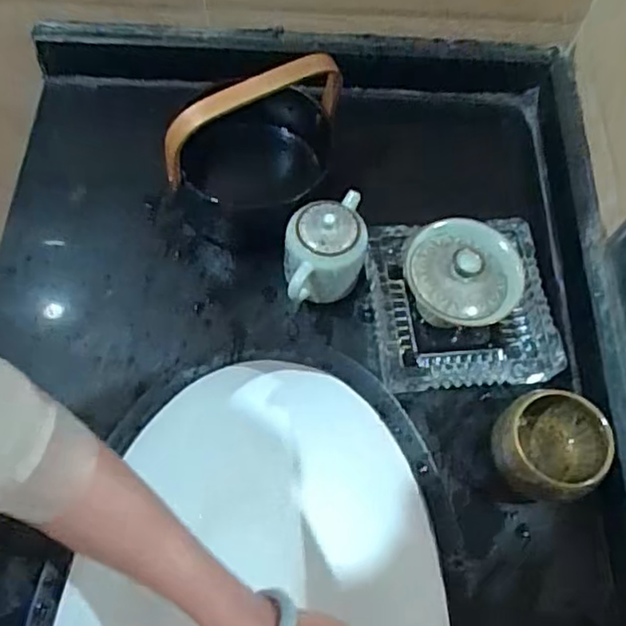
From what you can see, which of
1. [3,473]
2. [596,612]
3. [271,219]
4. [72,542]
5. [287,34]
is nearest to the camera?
[3,473]

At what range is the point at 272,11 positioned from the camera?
2.046 feet

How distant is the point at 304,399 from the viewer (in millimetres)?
607

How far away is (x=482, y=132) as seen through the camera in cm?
71.1

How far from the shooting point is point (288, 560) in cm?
61.7

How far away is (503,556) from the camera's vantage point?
0.50 m

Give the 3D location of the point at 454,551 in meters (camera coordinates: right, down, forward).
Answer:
(0.113, 0.190, 0.497)

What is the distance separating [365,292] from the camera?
1.903 feet

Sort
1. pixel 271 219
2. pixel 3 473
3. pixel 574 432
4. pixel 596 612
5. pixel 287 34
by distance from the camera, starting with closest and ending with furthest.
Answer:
pixel 3 473 → pixel 596 612 → pixel 574 432 → pixel 271 219 → pixel 287 34

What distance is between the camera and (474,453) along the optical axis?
52.8 centimetres

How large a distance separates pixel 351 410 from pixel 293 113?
11.93 inches

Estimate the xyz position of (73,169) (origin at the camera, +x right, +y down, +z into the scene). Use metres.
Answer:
(-0.246, -0.147, 0.640)

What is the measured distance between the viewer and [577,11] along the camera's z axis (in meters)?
0.65

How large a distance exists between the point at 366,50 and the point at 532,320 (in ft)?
1.08

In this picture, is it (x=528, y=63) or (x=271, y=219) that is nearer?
(x=271, y=219)

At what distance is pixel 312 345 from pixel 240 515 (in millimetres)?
203

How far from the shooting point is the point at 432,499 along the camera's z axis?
0.52m

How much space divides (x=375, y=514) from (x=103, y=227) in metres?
0.39

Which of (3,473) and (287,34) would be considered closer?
(3,473)

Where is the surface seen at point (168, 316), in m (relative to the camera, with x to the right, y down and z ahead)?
(-0.134, 0.003, 0.578)

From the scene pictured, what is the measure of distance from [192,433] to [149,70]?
38.0cm

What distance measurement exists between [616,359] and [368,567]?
294mm

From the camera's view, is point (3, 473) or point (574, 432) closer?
point (3, 473)
